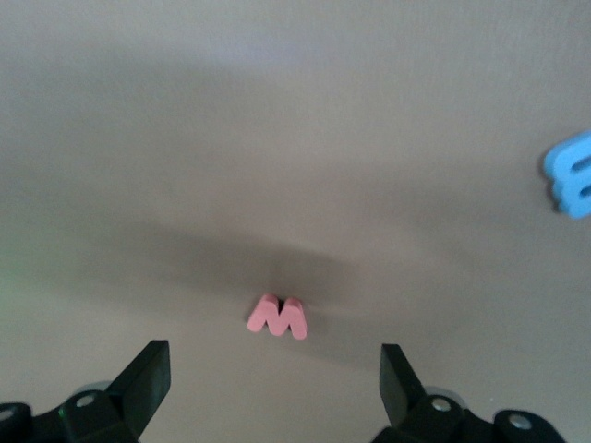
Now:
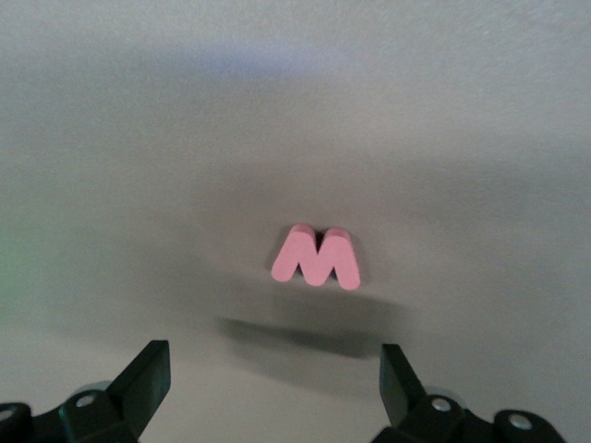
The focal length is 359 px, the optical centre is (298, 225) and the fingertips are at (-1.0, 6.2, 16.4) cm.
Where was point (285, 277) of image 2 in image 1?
[257, 328]
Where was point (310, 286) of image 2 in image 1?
[273, 335]
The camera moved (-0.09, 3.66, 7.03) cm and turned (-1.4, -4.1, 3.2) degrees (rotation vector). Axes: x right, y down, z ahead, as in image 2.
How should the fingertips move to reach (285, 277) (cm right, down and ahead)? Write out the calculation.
Same point in image 1: (257, 328)
Lens distortion: small
With the camera's turn undone = (257, 328) rotated by (1.4, 4.1, -3.2) degrees = (289, 319)
Disparity in y = 319 - 277 = 42 px
Pixels from centre = 319 - 225 = 94 px
Depth = (focal length · move down - pixels from centre · move ahead) / disparity = (359 · 3.66 - 94 · 7.03) / 42 = (1313.94 - 660.82) / 42 = 653.12 / 42 = 15.6 cm
Right of the camera = (x - centre x) · depth / focal length = (285 - 298) · 15.6 / 359 = -0.6 cm
Down from the camera = (y - centre y) · depth / focal length = (277 - 225) · 15.6 / 359 = 2.3 cm
From the fingertips = (right, down, depth) - fingertips = (-0.6, 2.3, 15.6) - (-1.0, 6.2, 16.4) = (0.4, -3.9, -0.8) cm
Between the fingers? no
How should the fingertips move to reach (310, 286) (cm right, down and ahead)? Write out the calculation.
Same point in image 1: (273, 335)
Lens distortion: small
With the camera's turn undone = (273, 335) rotated by (1.4, 4.1, -3.2) degrees = (305, 326)
Disparity in y = 326 - 286 = 40 px
Pixels from centre = 326 - 225 = 101 px
Depth = (focal length · move down - pixels from centre · move ahead) / disparity = (359 · 3.66 - 101 · 7.03) / 40 = (1313.94 - 710.03) / 40 = 603.91 / 40 = 15.1 cm
Right of the camera = (x - centre x) · depth / focal length = (310 - 298) · 15.1 / 359 = 0.5 cm
Down from the camera = (y - centre y) · depth / focal length = (286 - 225) · 15.1 / 359 = 2.6 cm
From the fingertips = (right, down, depth) - fingertips = (0.5, 2.6, 15.1) - (-1.0, 6.2, 16.4) = (1.5, -3.6, -1.3) cm
Between the fingers? no
